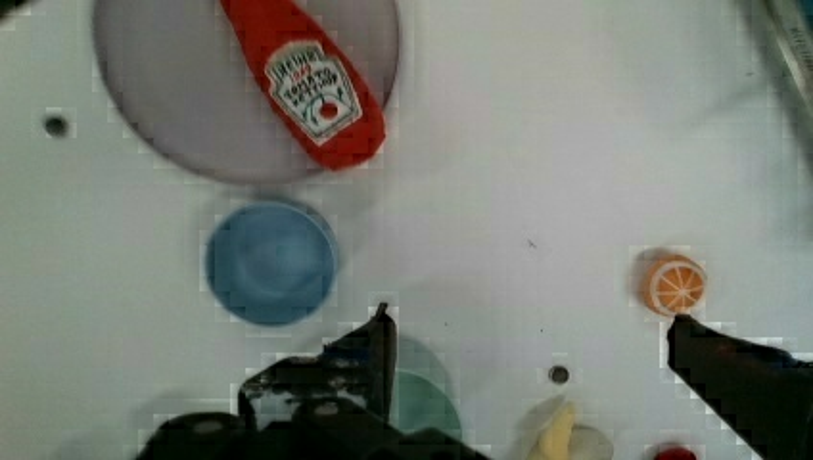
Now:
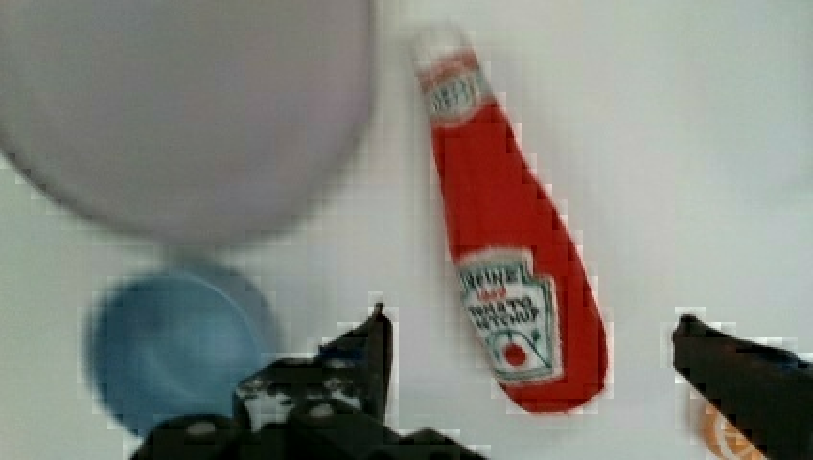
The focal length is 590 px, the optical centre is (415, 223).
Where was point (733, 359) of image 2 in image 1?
on the gripper
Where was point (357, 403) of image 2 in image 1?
on the gripper
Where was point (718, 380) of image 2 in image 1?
on the gripper
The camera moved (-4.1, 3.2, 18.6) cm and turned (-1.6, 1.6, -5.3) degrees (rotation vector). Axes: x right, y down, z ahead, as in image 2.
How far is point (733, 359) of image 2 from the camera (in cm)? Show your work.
In image 1: it moves with the camera, so can't triangulate
Estimated depth ≈ 13.9 cm
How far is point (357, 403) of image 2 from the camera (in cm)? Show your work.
In image 1: it moves with the camera, so can't triangulate
Estimated depth ≈ 10.7 cm
